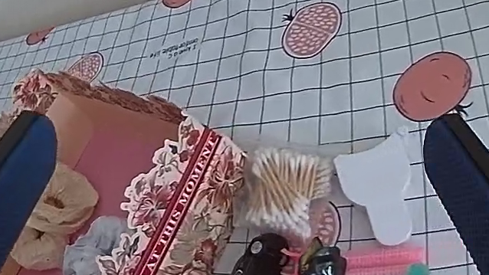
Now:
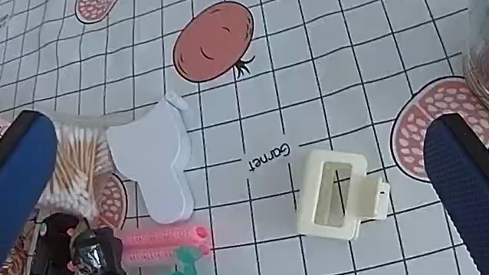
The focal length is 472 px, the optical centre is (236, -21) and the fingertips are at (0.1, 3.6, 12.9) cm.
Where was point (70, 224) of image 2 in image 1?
[283, 244]
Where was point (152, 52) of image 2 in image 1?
[371, 91]
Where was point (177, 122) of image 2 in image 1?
[405, 156]
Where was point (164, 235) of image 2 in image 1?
[383, 256]
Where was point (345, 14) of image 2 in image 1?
out of view
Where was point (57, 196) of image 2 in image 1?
[275, 217]
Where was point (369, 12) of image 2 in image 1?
out of view
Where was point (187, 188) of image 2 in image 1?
[409, 215]
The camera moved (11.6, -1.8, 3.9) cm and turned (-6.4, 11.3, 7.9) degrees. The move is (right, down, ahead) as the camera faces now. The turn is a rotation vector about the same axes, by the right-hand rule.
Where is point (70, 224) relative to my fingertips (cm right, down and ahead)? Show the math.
In image 1: (283, 244)
Lens distortion: too large to triangulate
Estimated depth ≈ 29.8 cm
Right of the camera ≈ -12.1 cm
Down from the camera ≈ 18.0 cm
Offset = (right, down, depth) - fingertips = (-12.1, 18.0, 29.8) - (0.1, 3.6, 12.9) = (-12.2, 14.4, 16.9) cm
Would closing now pinch that exact spot? no
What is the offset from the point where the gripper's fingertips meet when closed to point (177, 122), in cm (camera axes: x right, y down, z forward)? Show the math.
In image 1: (405, 156)
Lens distortion: too large to triangulate
Estimated depth ≈ 31.2 cm
Right of the camera ≈ -4.0 cm
Down from the camera ≈ 9.8 cm
Offset = (right, down, depth) - fingertips = (-4.0, 9.8, 31.2) - (0.1, 3.6, 12.9) = (-4.1, 6.2, 18.3) cm
Would closing now pinch that exact spot? no
